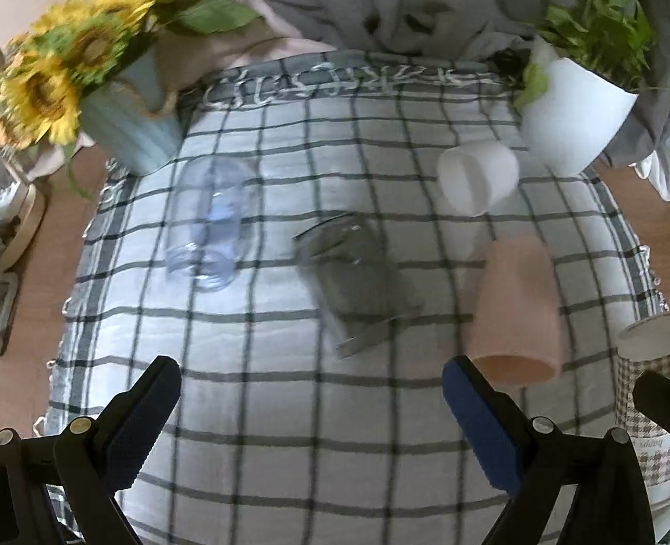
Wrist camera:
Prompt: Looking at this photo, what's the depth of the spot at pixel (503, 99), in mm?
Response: 378 mm.

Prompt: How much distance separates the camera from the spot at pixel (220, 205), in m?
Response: 0.327 m.

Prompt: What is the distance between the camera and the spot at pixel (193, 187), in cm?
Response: 34.2 cm.

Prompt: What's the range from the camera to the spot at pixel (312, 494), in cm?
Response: 20.1 cm.

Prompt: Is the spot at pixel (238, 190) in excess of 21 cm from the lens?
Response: Yes.

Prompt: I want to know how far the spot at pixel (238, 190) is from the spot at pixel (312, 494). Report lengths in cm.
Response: 30.7 cm.

